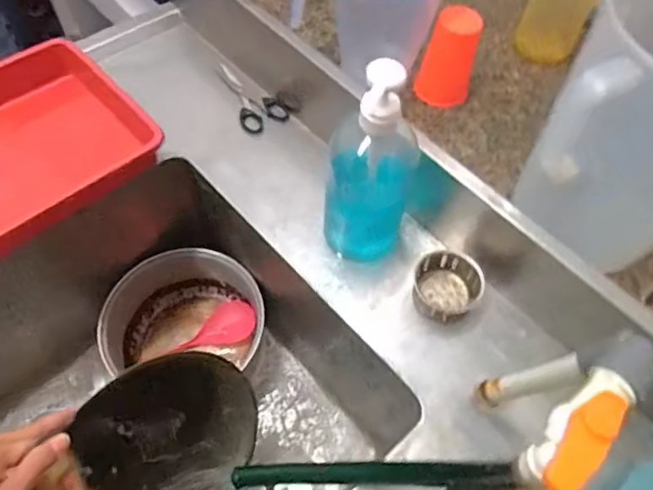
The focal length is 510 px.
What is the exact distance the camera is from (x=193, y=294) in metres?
0.890

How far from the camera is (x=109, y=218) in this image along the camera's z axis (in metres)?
0.717

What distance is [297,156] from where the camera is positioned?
0.681 metres

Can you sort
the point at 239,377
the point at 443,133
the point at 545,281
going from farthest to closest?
the point at 443,133
the point at 239,377
the point at 545,281

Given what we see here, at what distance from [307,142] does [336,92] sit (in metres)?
0.144

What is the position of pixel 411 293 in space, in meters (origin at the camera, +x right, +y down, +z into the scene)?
(0.097, 0.055, 0.578)

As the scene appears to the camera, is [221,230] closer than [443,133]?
No

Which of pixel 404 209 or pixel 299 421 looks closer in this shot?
pixel 404 209

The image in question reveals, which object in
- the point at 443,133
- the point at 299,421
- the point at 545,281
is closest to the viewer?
the point at 545,281

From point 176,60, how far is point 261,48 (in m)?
0.129

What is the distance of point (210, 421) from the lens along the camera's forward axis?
0.661 meters

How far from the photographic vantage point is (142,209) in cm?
73.3

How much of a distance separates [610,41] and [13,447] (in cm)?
56.7

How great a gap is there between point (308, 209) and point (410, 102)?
0.697 feet

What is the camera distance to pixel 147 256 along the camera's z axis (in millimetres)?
780

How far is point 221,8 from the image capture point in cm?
79.3

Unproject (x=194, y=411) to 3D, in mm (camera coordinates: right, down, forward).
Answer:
(-169, 213, 655)

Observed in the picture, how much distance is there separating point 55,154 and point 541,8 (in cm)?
70.2

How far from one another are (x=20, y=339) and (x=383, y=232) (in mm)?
537

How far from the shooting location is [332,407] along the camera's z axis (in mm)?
811

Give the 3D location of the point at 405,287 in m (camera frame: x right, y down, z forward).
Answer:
(0.090, 0.048, 0.580)

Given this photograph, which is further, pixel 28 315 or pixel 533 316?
pixel 28 315

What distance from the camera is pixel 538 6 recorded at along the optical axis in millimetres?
709
